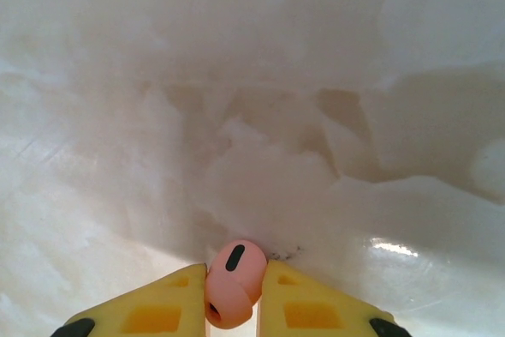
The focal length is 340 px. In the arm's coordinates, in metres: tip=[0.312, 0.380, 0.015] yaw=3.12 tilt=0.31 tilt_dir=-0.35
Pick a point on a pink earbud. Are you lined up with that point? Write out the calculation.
Pink earbud: pixel (237, 268)
Going straight down, the gripper lands at: (233, 281)
Offset right in the image ≈ 0.003 m
Offset up in the image ≈ 0.010 m
Image right, in the arm's axes = (cos(yaw), sin(yaw)) = (cos(3.12), sin(3.12)) = (-1.000, 0.022)
Image up, in the arm's axes = (-sin(yaw), cos(yaw)) = (-0.022, -1.000)
Move = offset right × image right + offset up × image up = 0.003 × (-1.000, 0.022) + 0.010 × (-0.022, -1.000) = (-0.003, -0.010) m
New position = tip + move = (0.312, 0.380) + (-0.003, -0.010) = (0.309, 0.370) m
Length of the move = √((-0.003)² + (-0.010)²) = 0.010 m
Lined up (within 0.02 m)? 0.010 < 0.02, so yes
